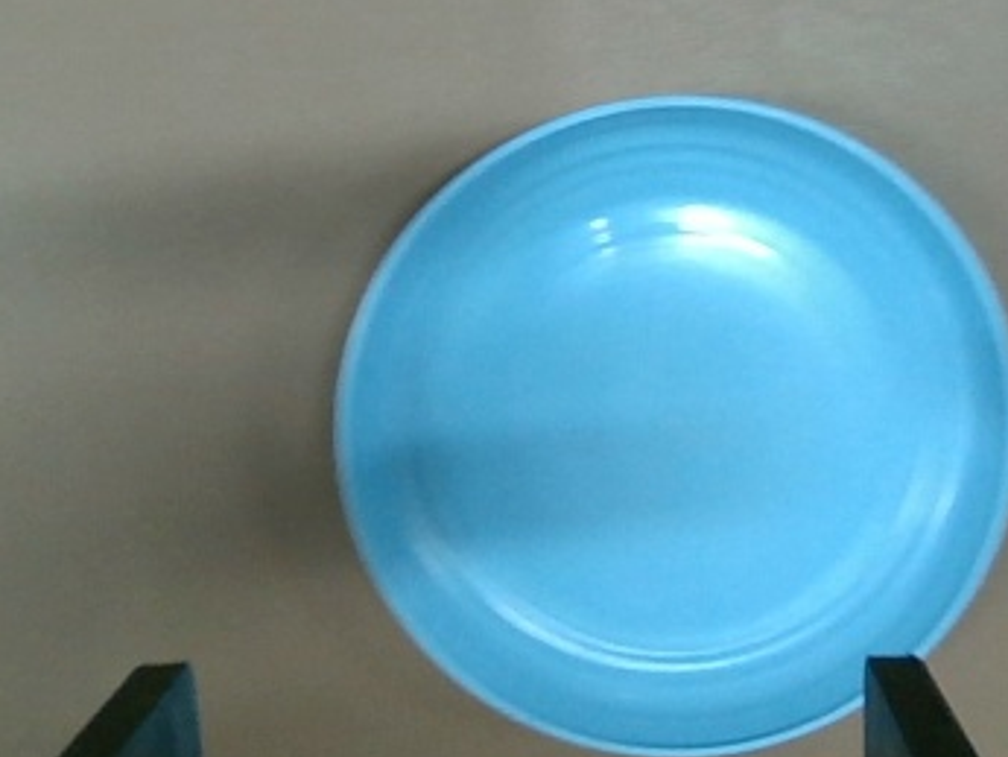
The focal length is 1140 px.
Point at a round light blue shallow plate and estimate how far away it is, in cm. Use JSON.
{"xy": [682, 404], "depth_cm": 34.5}
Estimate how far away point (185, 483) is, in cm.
35.2
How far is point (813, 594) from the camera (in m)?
0.348
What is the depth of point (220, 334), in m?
0.346
